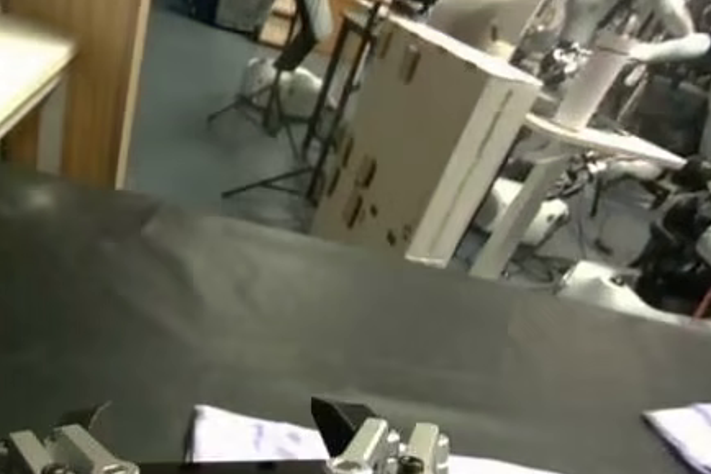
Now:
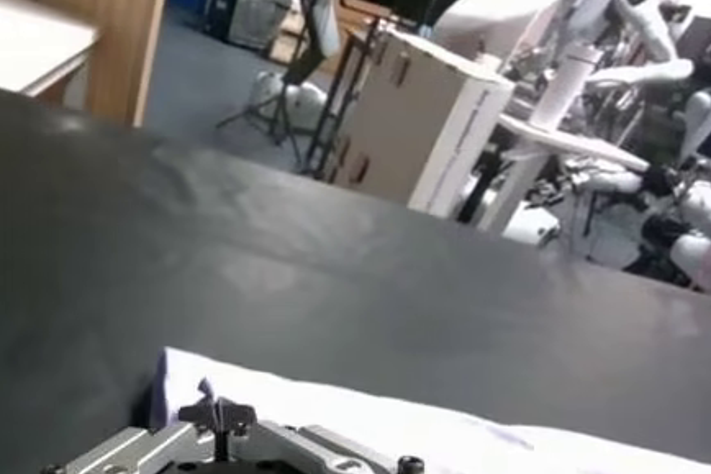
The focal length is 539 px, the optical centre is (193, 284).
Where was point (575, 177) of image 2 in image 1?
[592, 166]
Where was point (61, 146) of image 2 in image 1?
[26, 236]
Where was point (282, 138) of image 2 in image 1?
[277, 129]
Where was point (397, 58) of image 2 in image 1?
[405, 52]
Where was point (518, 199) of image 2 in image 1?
[539, 201]
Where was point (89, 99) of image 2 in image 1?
[67, 124]
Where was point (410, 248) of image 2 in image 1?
[473, 342]
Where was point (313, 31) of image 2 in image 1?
[305, 14]
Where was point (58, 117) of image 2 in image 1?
[22, 187]
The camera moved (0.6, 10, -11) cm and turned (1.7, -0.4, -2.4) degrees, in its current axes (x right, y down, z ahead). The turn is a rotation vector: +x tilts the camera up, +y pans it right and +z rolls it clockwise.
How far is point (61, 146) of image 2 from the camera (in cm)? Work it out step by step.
Same point in image 1: (26, 236)
Lens distortion: small
Corrected for the turn = (26, 236) rotated by (-1.7, 0.4, 2.4) degrees = (32, 245)
Parallax in y = 245 - 146 = 99 px
Pixels from centre = 245 - 284 = -39 px
Depth = (focal length * move down - pixels from centre * move ahead) / parallax = (539 * 10 - (-39) * (-11)) / 99 = (5390 - 429) / 99 = 4961 / 99 = 50.1 cm
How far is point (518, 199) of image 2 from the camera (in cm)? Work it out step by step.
Same point in image 1: (539, 201)
Lens distortion: small
Corrected for the turn = (539, 201) rotated by (-1.7, 0.4, 2.4) degrees = (546, 232)
Parallax in y = 232 - 199 = 33 px
Pixels from centre = 232 - 284 = -52 px
Depth = (focal length * move down - pixels from centre * move ahead) / parallax = (539 * 10 - (-52) * (-11)) / 33 = (5390 - 572) / 33 = 4818 / 33 = 146.0 cm
